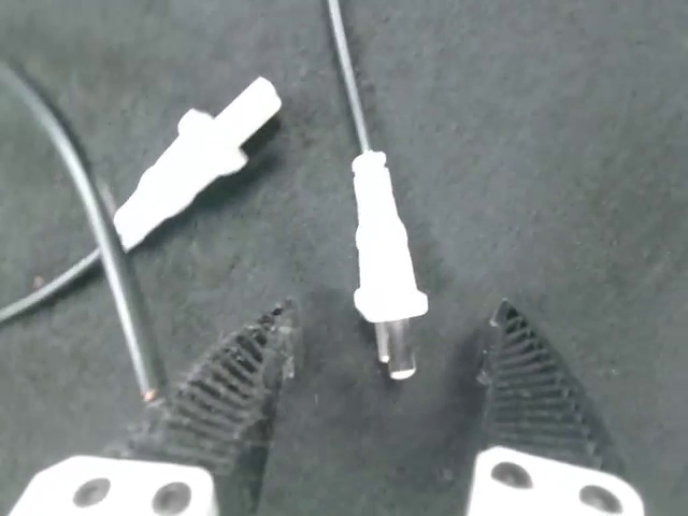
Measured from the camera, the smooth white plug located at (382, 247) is 12.3 centimetres away.
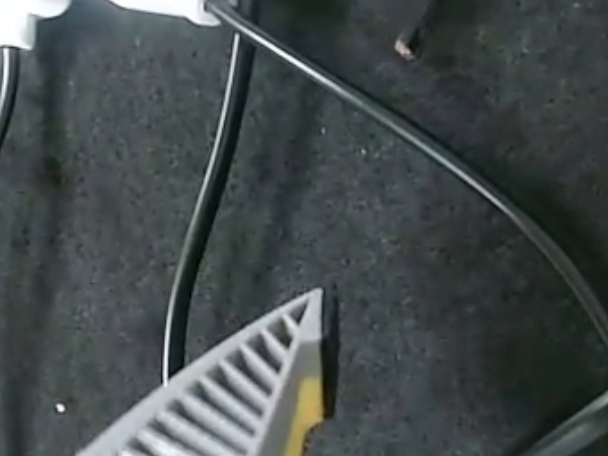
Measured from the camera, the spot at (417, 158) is 14.7 centimetres away.
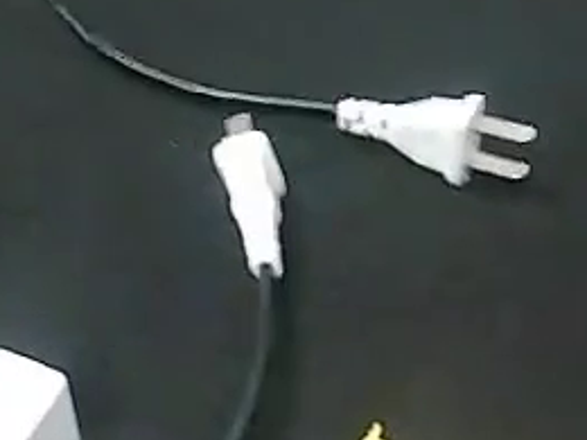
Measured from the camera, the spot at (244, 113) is 32.5 centimetres away.
